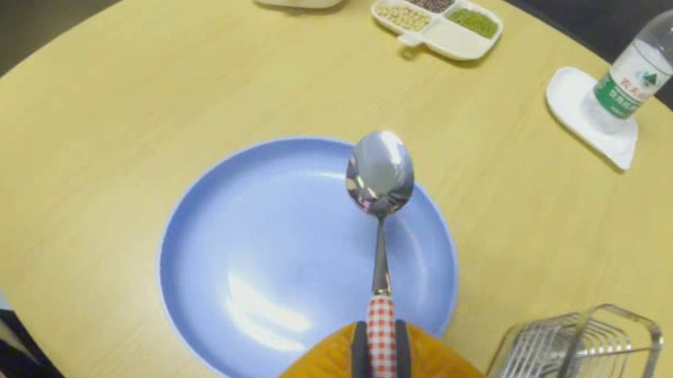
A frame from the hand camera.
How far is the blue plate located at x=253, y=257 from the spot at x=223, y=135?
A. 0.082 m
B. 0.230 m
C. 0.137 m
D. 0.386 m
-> C
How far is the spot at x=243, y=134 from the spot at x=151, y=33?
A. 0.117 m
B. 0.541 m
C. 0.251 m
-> C
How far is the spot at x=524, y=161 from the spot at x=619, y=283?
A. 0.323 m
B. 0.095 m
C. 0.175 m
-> C
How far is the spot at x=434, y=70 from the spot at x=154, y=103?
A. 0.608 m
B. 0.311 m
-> B
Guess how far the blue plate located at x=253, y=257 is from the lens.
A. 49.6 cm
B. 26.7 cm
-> B
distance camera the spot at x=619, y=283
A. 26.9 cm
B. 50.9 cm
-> A
